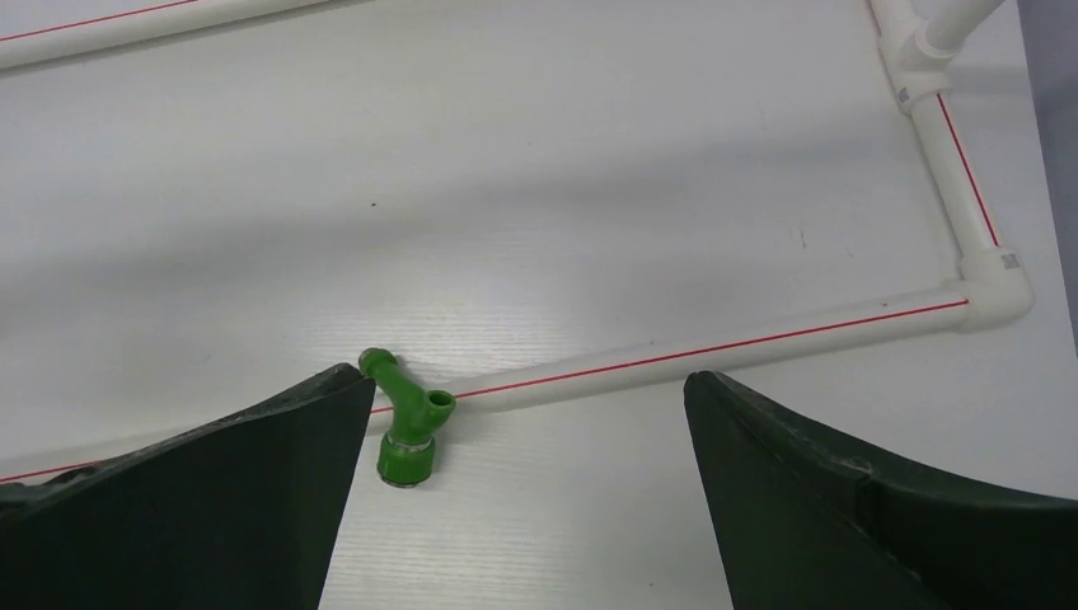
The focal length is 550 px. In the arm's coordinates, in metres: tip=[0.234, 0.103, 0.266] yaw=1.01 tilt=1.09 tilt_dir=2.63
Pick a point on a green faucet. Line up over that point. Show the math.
Green faucet: at (425, 407)
Where the gripper would land: (560, 401)
Offset right in the picture ≈ -0.082 m
Offset up in the picture ≈ -0.007 m
Picture right, in the arm's axes = (cos(yaw), sin(yaw)) = (cos(1.01), sin(1.01)) = (0.532, 0.847)
Picture up, in the arm's axes = (-sin(yaw), cos(yaw)) = (-0.847, 0.532)
Move = offset right × picture right + offset up × picture up = -0.082 × (0.532, 0.847) + (-0.007) × (-0.847, 0.532) = (-0.038, -0.073) m
New position = tip + move = (0.234, 0.103) + (-0.038, -0.073) = (0.196, 0.030) m
Distance to move = √((-0.038)² + (-0.073)²) = 0.082 m
Already lined up (within 0.02 m)? 0.082 ≥ 0.02, so no
